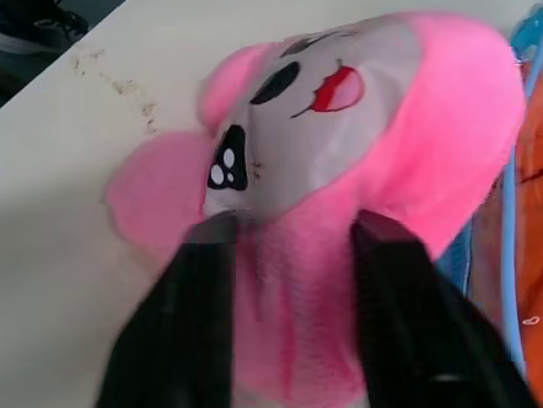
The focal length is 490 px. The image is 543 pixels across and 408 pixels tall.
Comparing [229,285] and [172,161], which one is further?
[172,161]

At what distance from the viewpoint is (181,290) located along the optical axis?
72 millimetres

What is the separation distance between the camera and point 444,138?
0.098 metres

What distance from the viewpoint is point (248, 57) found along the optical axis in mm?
155

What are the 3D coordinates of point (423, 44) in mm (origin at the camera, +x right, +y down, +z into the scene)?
(31, -33, 99)

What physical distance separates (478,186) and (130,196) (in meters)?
0.101

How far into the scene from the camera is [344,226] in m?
0.091

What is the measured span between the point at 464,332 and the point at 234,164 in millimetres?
58

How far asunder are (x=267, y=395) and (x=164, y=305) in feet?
0.147

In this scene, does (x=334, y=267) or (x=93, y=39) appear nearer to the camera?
(x=334, y=267)

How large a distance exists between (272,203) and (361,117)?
0.076 feet

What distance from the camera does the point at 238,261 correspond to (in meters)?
0.100

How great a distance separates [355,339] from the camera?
0.091 meters

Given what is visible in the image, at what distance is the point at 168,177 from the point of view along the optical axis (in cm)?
15.6

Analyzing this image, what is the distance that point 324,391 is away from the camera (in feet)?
0.326

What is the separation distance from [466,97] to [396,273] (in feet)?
0.148

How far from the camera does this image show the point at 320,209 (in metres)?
0.089

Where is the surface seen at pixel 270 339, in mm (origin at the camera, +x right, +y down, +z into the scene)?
(0, 27, 98)

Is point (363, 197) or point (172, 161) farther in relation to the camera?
point (172, 161)

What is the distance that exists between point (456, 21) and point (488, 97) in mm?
18

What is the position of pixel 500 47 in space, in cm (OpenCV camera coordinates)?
(5.0, -3.4, 10.5)
